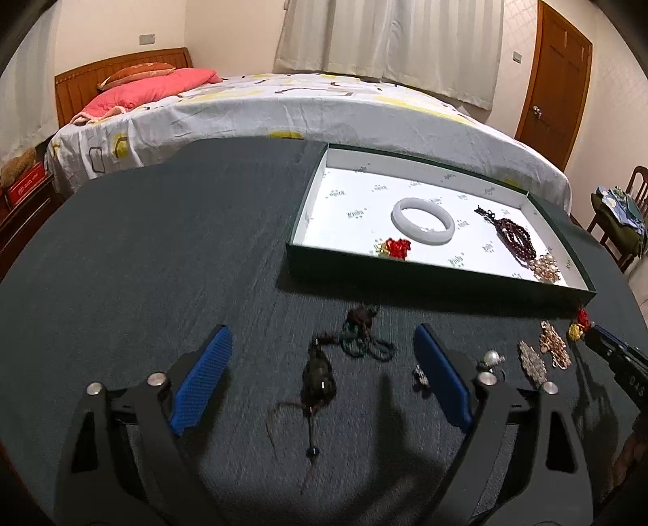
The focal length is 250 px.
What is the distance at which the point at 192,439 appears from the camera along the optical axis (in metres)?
0.10

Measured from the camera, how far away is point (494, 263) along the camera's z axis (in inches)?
8.21

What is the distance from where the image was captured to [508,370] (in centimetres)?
13.0

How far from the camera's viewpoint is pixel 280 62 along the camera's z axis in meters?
1.40

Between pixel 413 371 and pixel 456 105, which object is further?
pixel 456 105

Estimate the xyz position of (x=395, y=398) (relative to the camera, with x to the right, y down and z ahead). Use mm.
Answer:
(41, 78, 123)

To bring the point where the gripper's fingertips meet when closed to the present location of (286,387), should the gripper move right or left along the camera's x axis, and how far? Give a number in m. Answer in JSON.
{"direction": "left", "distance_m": 0.020}

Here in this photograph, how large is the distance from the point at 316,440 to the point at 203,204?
245 mm

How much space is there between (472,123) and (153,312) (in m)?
0.74

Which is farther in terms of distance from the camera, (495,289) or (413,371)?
(495,289)

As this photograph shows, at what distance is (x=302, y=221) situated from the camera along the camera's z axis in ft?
0.66

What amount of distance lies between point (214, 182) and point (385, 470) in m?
0.33

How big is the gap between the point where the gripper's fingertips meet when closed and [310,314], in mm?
31

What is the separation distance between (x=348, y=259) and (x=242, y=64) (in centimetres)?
212.6

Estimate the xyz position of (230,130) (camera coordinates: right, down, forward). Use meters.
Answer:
(-0.220, -0.310, 0.503)

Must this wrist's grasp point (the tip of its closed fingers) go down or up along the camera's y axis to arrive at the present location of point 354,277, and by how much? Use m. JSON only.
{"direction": "up", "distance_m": 0.024}

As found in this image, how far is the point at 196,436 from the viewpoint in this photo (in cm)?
9.6

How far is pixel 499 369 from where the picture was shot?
0.13 m

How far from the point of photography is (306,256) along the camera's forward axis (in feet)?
0.52

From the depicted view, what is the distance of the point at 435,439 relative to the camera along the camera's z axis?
10.3 cm

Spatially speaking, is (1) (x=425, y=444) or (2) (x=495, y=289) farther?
(2) (x=495, y=289)

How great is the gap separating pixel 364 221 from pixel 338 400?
166 millimetres

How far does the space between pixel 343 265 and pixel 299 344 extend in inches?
2.25

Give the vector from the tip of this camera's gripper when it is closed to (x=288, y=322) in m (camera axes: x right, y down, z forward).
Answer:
(-0.022, 0.004, 0.025)

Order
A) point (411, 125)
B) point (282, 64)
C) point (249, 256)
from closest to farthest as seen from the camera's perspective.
1. point (249, 256)
2. point (411, 125)
3. point (282, 64)

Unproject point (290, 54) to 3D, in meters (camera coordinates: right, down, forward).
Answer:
(-0.239, -1.510, 1.339)

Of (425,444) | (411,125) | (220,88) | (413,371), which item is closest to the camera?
(425,444)
